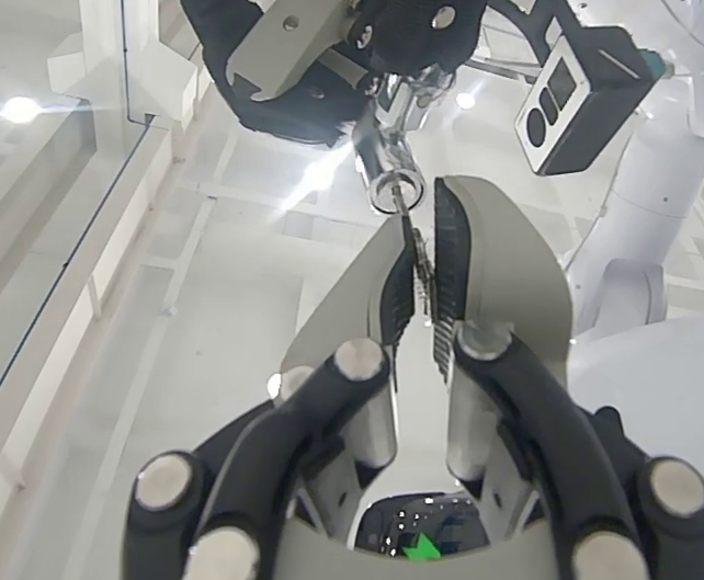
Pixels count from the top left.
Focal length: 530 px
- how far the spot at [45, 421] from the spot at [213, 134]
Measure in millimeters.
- 2518 millimeters.
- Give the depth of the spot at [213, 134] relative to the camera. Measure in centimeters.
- 456.9 centimeters.
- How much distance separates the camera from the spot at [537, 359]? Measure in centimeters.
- 8.6 centimeters.
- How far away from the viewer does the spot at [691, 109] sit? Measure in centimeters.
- 46.2 centimeters.
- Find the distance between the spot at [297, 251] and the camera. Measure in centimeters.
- 414.1 centimeters.
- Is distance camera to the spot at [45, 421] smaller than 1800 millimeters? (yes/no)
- No.
